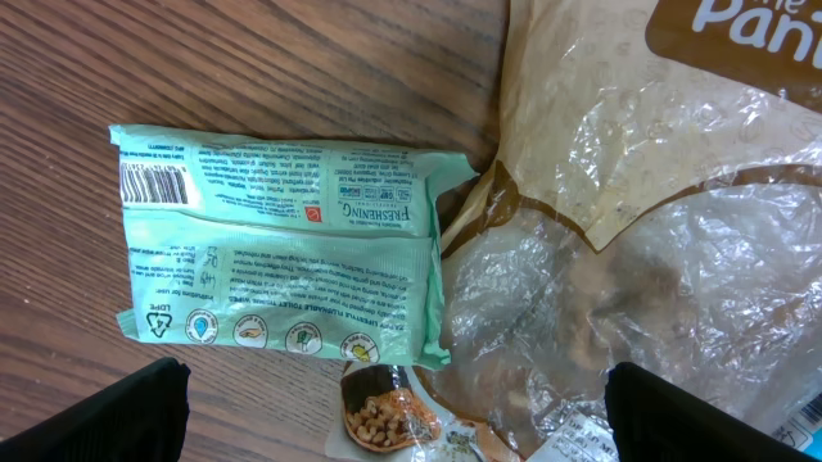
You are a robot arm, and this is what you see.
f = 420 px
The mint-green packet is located 6.5 centimeters from the end effector's fingertips.
